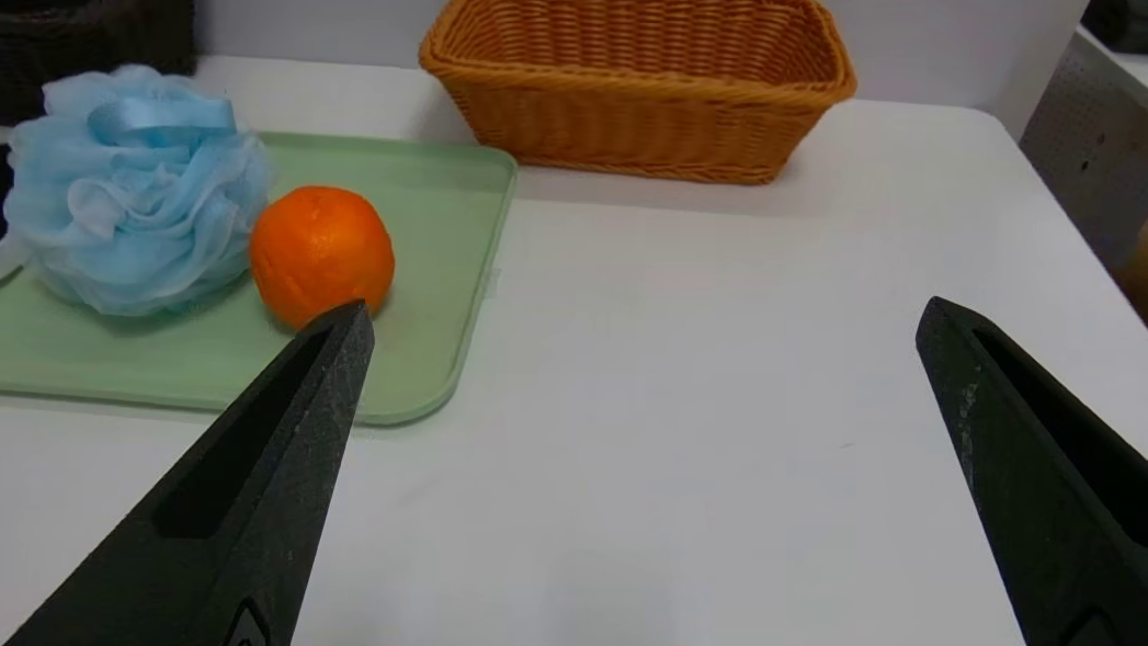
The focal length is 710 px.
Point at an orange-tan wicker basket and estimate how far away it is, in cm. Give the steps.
Pixel: (650, 80)
Endpoints: (421, 65), (851, 94)
Apparent size = sqrt((851 - 421)**2 + (94 - 65)**2) = 431 px
Actual size ~ 27.7 cm
Depth = focal length * actual size / apparent size = 710 * 27.7 / 431 = 45.6 cm
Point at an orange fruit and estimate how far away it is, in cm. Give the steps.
Pixel: (319, 241)
Endpoints: (251, 267), (390, 242)
Apparent size = sqrt((390 - 251)**2 + (267 - 242)**2) = 141 px
Actual size ~ 7.0 cm
Depth = focal length * actual size / apparent size = 710 * 7.0 / 141 = 35.2 cm
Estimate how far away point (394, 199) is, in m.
0.499
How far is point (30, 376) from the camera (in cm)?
37.1
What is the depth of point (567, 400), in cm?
37.3
